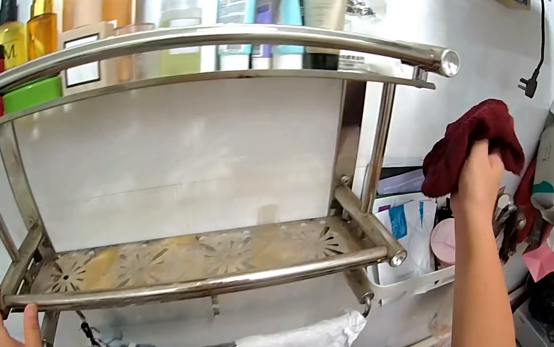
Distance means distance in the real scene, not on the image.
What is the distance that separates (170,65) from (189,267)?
21.7 centimetres

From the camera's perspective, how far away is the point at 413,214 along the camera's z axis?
41.9cm

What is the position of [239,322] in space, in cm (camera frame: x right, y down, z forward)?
(-7.6, 28.3, 50.2)

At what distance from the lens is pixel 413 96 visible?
0.391 meters

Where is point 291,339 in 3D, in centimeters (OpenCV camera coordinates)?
(1.8, 20.9, 32.5)

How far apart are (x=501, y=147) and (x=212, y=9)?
324 mm

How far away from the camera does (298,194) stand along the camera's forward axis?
397 mm

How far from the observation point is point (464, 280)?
242mm

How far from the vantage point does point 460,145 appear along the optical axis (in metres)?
0.260

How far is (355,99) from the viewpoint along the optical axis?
371 mm

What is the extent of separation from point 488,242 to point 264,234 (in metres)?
0.273

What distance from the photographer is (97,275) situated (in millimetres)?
284

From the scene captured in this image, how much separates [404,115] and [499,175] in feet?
0.605

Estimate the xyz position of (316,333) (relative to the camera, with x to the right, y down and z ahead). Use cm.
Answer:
(5.1, 20.7, 33.4)

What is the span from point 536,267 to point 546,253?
0.071 metres

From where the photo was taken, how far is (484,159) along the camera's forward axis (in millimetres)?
246

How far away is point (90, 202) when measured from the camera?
1.038 feet
